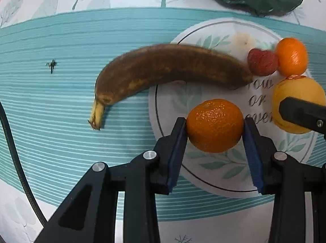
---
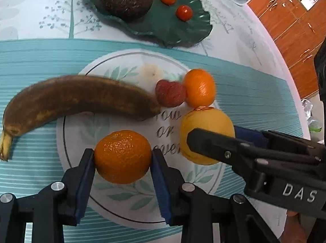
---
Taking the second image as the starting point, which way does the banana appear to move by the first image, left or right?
right
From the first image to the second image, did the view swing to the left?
no
